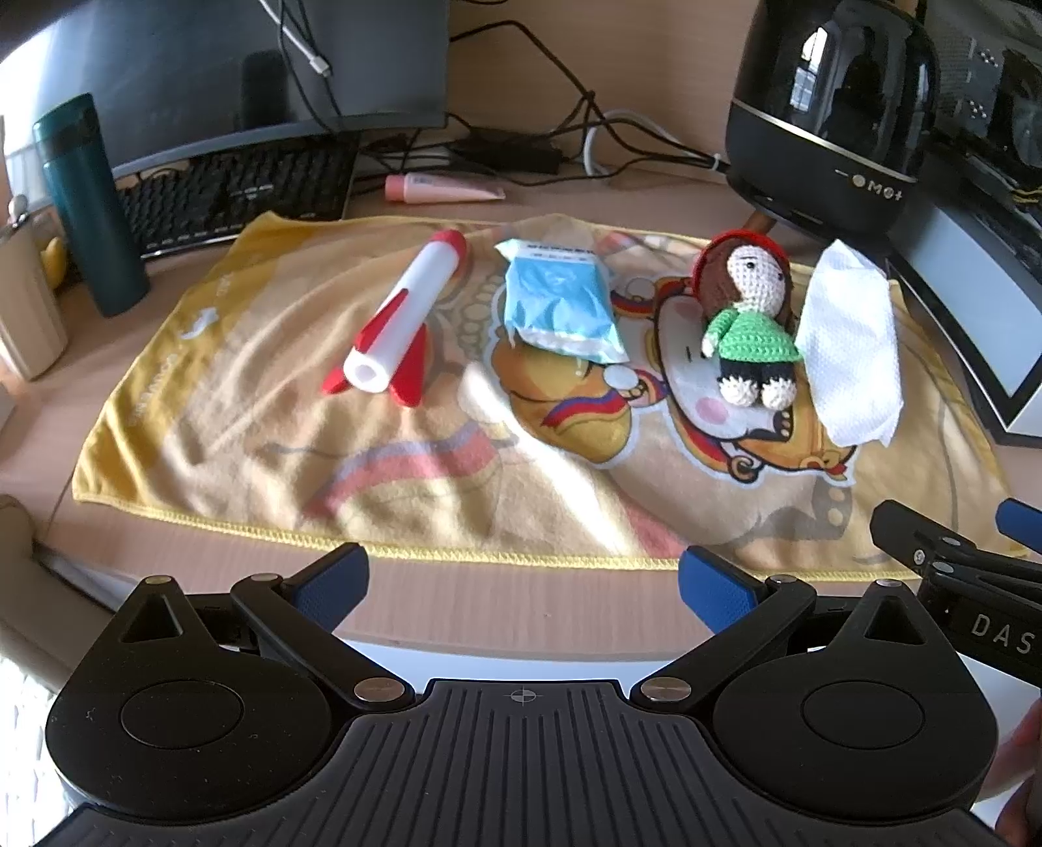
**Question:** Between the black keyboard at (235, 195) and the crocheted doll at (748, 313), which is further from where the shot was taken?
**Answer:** The black keyboard is further.

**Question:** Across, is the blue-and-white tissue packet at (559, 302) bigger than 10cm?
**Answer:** no

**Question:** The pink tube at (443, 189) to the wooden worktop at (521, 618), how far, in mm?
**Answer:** ~408mm

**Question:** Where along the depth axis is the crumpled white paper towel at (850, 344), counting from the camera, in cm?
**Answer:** Roughly 26.3cm.

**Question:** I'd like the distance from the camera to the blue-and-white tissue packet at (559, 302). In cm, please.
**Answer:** 27.9cm.

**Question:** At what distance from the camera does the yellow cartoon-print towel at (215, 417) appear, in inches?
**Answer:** Maybe 10.3in.

